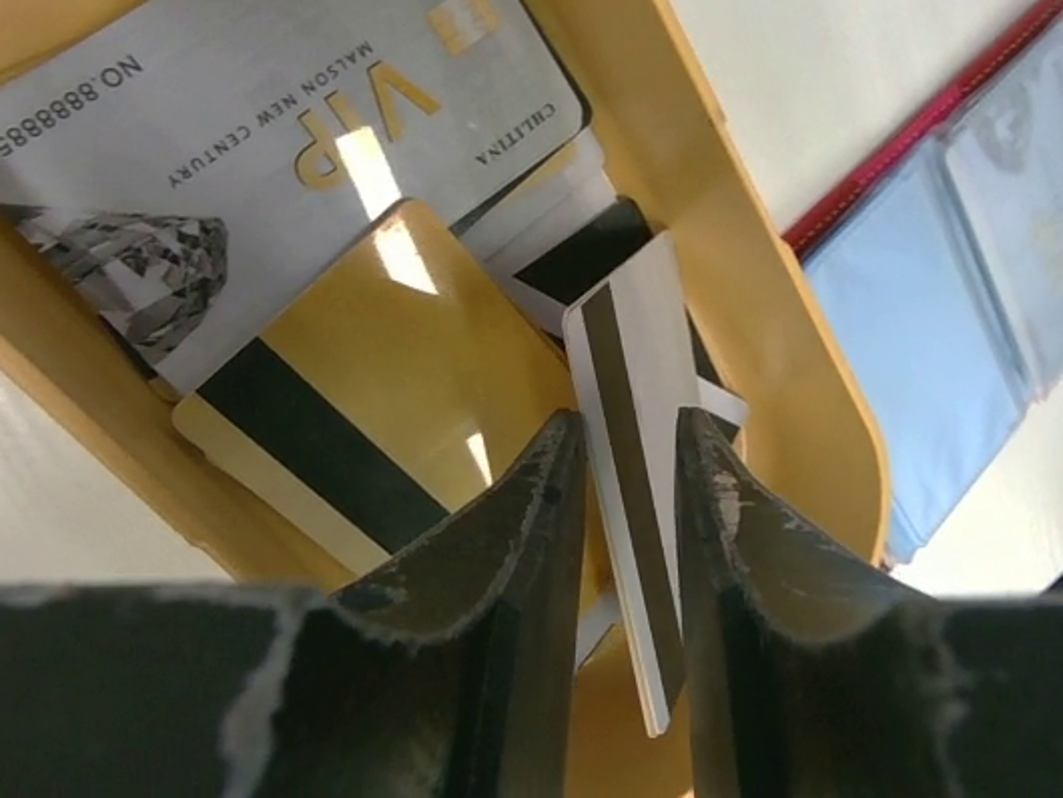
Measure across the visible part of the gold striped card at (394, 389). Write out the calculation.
Real size: about 5.3 cm
Opposite edges: (268, 503), (500, 294)
Size in pixels = sqrt((500 - 268)^2 + (503 - 294)^2) = 312 px
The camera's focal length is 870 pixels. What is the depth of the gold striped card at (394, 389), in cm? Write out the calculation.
Depth = focal length * real size / size in pixels = 870 * 5.3 / 312 = 14.8 cm
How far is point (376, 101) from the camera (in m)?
0.144
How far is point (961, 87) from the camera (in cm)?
22.9
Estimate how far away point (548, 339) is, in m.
0.169
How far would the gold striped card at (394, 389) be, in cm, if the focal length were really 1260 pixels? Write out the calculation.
Depth = focal length * real size / size in pixels = 1260 * 5.3 / 312 = 21.4 cm
